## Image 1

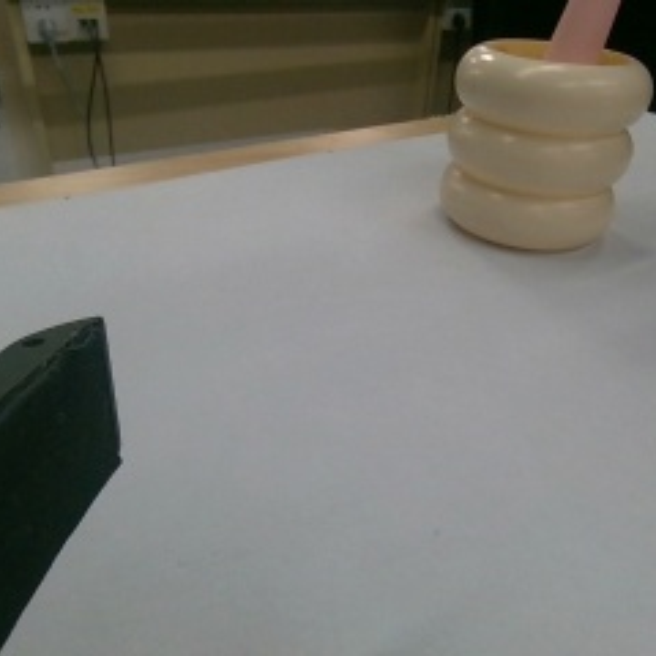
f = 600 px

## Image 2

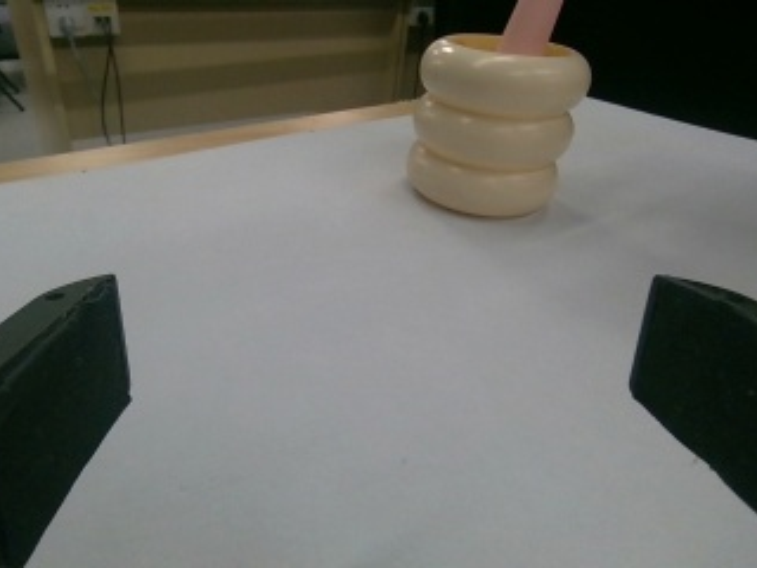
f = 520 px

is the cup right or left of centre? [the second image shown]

right

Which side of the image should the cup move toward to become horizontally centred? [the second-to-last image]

left

